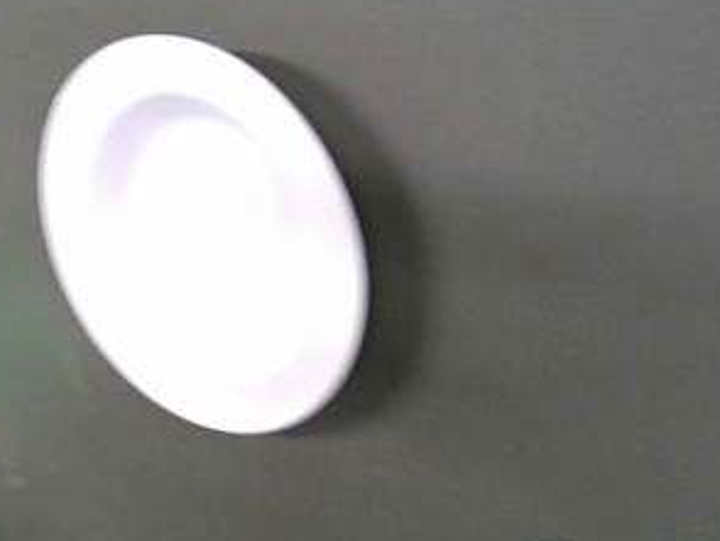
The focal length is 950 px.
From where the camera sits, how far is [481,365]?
46.4cm

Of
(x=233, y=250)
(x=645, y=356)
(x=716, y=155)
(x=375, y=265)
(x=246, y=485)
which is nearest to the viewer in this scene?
(x=716, y=155)

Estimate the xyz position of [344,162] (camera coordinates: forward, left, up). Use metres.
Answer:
(0.468, 0.008, 0.053)

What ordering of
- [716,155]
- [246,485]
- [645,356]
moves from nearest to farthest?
[716,155], [645,356], [246,485]

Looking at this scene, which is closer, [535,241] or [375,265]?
[535,241]

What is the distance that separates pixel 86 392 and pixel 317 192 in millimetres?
291

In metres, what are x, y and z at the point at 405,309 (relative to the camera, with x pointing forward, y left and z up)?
(0.477, -0.022, -0.019)

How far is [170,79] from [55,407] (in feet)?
1.01

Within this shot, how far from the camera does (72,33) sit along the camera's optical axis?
0.54m

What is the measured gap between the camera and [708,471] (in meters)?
0.42

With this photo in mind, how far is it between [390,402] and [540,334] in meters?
0.10

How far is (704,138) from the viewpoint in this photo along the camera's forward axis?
0.38 metres

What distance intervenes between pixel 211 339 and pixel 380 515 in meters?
0.14

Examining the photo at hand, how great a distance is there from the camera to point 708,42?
1.188 feet

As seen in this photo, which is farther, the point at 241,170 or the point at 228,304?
the point at 228,304

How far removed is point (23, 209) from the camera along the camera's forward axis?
61.6cm

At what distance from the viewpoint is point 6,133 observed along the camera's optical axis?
59.9cm

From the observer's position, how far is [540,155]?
1.353ft

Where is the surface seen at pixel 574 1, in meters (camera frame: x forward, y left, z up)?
(0.382, -0.085, 0.108)

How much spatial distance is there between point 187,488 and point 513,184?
0.32m

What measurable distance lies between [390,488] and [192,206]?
0.619 ft

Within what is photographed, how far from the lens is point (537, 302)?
0.44m
